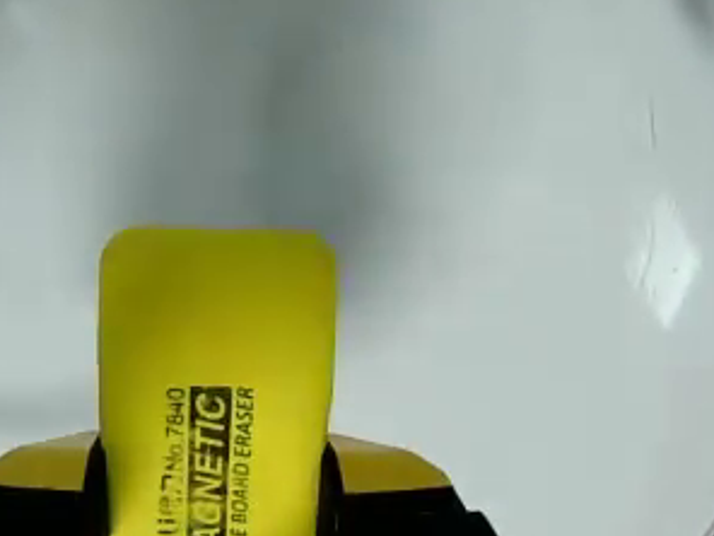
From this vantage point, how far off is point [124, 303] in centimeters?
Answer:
8.5 cm.
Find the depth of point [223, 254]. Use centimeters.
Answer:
9.3 cm.
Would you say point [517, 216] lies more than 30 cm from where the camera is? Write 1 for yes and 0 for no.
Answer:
0
